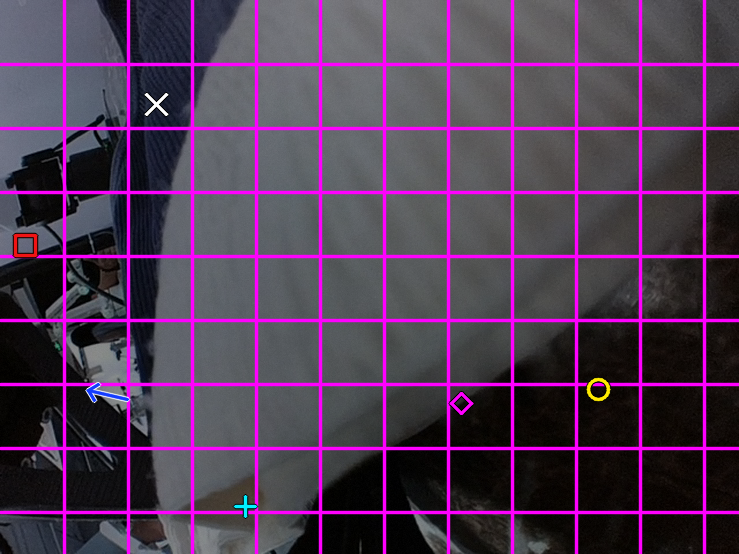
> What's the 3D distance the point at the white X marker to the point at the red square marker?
Roughly 24.8 inches.
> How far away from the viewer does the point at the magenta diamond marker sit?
Depth: 2.4 inches.
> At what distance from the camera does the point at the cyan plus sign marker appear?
The camera is 2.9 inches from the point at the cyan plus sign marker.
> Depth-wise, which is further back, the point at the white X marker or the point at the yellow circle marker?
The point at the white X marker is more distant.
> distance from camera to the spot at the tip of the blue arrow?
Its depth is about 3.5 inches.
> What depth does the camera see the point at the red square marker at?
Roughly 20.1 inches from the viewpoint.
